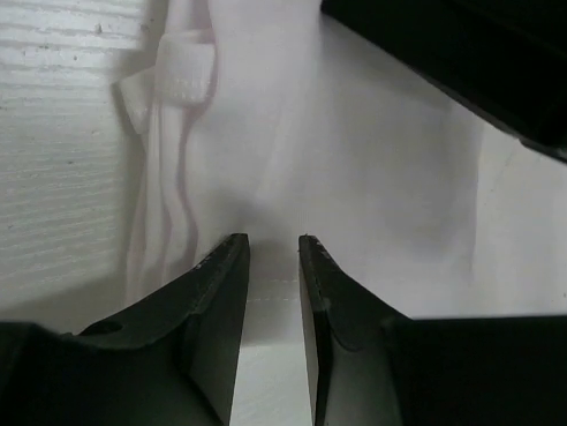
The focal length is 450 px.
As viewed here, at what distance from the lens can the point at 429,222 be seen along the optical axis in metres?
0.250

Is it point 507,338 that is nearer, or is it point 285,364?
point 507,338

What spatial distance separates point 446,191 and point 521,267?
0.144 m

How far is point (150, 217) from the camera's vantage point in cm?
13.3

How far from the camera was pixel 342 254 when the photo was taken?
0.668 ft

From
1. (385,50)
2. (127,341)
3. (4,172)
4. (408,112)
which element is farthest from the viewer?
(408,112)

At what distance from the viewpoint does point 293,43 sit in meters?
0.160

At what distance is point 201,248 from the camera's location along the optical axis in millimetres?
145

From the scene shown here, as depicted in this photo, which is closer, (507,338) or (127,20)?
(507,338)

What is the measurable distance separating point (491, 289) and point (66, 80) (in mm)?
302

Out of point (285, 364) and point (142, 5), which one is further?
point (285, 364)

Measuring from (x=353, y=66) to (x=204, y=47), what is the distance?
77 millimetres

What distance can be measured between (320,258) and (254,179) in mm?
51

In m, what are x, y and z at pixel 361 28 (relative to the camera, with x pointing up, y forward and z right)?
(0.062, 0.149, 0.026)

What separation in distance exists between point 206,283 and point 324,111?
103 millimetres

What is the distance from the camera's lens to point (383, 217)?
220 mm

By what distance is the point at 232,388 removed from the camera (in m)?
0.128

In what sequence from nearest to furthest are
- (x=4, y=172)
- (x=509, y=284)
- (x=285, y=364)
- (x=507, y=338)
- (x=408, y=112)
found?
1. (x=507, y=338)
2. (x=4, y=172)
3. (x=285, y=364)
4. (x=408, y=112)
5. (x=509, y=284)

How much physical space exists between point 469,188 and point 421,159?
0.195ft

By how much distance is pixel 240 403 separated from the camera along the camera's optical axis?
17.0 centimetres

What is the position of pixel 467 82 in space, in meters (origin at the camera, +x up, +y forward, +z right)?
(0.041, 0.140, 0.058)

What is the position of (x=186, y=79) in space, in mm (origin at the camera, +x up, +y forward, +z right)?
(39, 130, -29)

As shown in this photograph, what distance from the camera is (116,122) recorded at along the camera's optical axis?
0.126 metres
